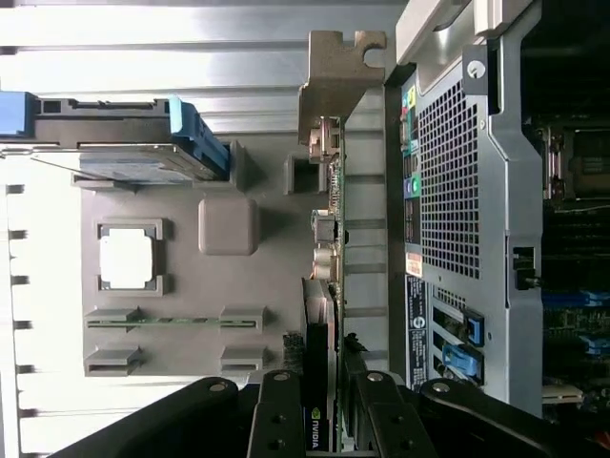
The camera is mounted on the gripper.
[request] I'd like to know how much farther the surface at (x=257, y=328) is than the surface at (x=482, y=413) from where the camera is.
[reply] about 8.7 in
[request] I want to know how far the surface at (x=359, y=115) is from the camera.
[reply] about 13.2 in
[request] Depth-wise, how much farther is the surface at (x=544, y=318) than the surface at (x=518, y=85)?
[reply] about 5.7 in
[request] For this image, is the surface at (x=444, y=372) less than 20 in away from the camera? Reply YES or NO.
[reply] YES
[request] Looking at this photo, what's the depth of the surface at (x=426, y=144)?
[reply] about 10.5 in
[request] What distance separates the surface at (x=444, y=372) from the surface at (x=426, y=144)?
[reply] about 7.1 in
